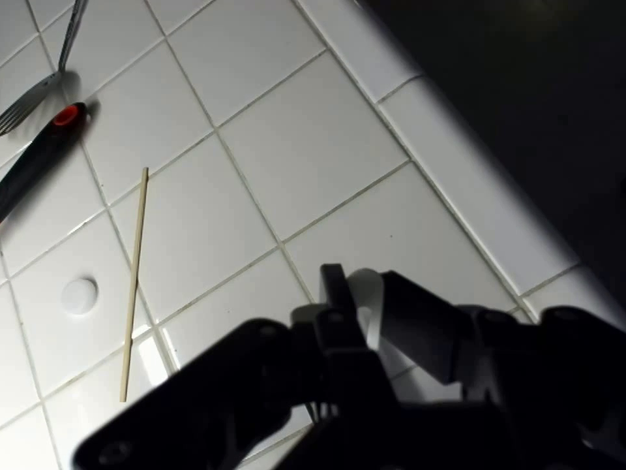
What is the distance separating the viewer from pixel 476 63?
1.303 metres

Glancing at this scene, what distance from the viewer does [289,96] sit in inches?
14.12

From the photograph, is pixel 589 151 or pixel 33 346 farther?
pixel 589 151

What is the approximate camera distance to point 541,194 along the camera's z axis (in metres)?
1.164

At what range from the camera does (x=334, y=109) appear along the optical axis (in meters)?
0.344

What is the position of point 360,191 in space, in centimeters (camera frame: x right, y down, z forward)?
(3.1, -2.9, 32.2)

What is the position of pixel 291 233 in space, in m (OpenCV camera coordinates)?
(-0.015, -0.001, 0.329)

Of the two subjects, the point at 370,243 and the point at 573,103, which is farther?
the point at 573,103

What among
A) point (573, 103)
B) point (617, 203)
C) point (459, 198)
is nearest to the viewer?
point (459, 198)

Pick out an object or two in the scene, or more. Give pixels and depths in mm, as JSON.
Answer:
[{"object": "white plastic spoon", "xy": [369, 284], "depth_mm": 151}, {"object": "white cap", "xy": [79, 296], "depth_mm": 368}, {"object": "thin wooden stick", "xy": [134, 281], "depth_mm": 357}]

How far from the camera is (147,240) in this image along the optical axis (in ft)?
1.195

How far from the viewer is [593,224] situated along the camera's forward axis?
1.115m

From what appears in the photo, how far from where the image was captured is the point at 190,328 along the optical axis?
13.16 inches

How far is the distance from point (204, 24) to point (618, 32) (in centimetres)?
119.2

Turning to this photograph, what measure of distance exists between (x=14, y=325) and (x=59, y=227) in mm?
89

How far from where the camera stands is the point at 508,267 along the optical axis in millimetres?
283

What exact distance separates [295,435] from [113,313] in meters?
0.168

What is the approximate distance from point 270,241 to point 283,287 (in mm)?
34
